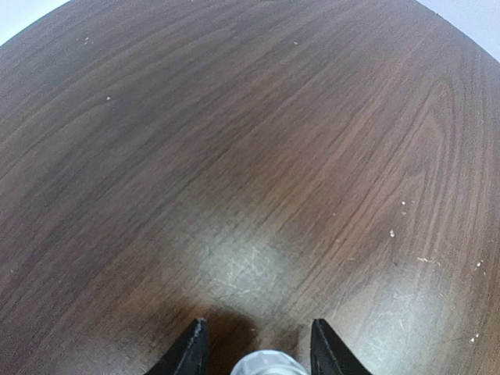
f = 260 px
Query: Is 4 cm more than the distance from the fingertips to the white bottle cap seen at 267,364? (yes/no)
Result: Yes
